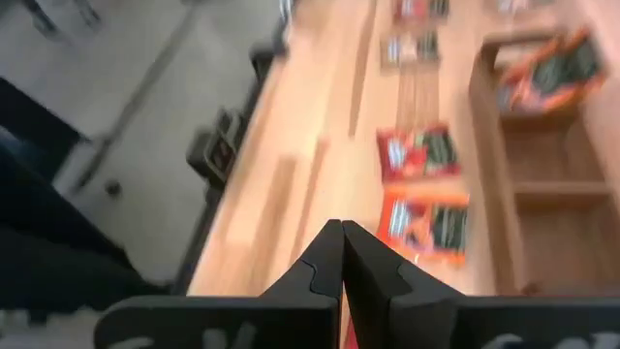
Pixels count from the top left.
Input: How far into the scene is the spot at column 136, row 18, counting from the camera? Report lengths in mm. Tell me briefly.
Output: Somewhere near 2726 mm.
Input: Estimate the distance that separates the spot at column 136, row 18 and the spot at column 575, row 35. Report lengths in mm. Tell me briefly.
Output: roughly 3267 mm
Input: The spot at column 430, row 187 and the spot at column 388, row 81: which of them is farther from the lens? Answer in a sentence.
Output: It would be the spot at column 388, row 81.
Input: Is the separation between the spot at column 575, row 35 and the camera under 200 mm?
Output: no
Input: what is distance of the spot at column 171, row 112 to the camera
Report lengths in mm. Tell me briefly.
Output: Roughly 1868 mm.
Input: The spot at column 33, row 60 from the spot at column 542, row 251, distance? Report lengths in mm. Tell me briefly.
Output: Roughly 3828 mm.
Input: i need the depth for the spot at column 33, row 60
Report lengths in mm. Answer in a sentence.
Output: I'd say 2781 mm.
